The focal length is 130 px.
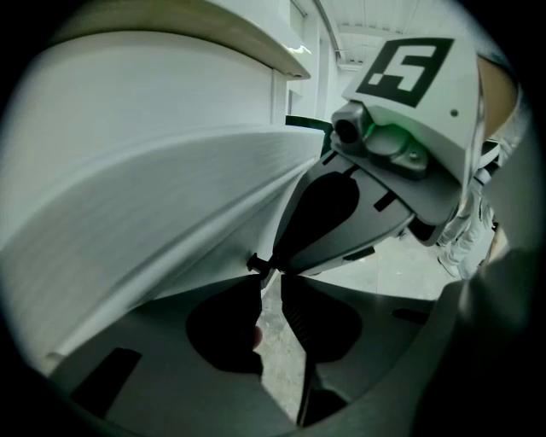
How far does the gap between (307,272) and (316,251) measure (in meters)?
0.02

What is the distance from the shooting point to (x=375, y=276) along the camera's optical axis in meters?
0.63

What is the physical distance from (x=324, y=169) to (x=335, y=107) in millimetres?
3718

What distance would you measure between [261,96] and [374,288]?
94.0cm

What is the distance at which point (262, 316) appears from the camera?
0.49 m

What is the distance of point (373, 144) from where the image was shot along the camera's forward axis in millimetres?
68

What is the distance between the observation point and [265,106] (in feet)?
0.49

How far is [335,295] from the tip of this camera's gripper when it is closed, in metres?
0.07

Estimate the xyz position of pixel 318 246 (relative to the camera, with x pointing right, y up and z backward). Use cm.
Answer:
(3.7, -2.4, -9.6)

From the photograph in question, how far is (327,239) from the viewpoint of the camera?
94mm

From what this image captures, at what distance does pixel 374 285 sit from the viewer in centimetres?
57.8

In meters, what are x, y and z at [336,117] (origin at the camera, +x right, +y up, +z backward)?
(0.052, 0.080, -0.081)

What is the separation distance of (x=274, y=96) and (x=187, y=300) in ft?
0.81

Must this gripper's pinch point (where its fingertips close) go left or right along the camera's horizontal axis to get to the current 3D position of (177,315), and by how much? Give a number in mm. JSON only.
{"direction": "left", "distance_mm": 41}

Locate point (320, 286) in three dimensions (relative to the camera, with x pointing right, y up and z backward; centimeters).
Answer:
(2.5, -3.5, -5.8)

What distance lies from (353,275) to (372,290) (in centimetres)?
14.3

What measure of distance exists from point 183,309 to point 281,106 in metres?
0.27

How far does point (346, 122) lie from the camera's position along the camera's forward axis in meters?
0.08

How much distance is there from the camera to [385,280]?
1.940 feet

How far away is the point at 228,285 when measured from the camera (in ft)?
0.20
